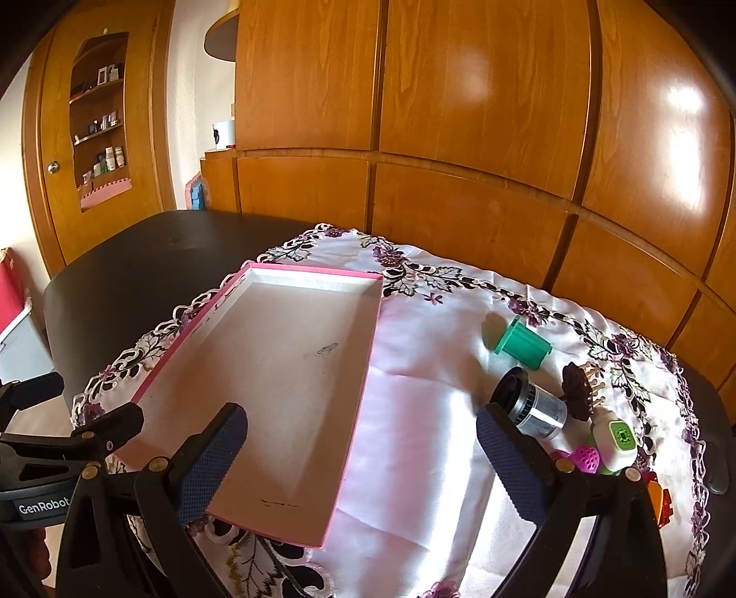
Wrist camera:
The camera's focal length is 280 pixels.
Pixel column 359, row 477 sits 18.4 cm from the camera.
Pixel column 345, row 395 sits 23.9 cm from the camera.
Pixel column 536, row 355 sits 27.5 cm from the camera.
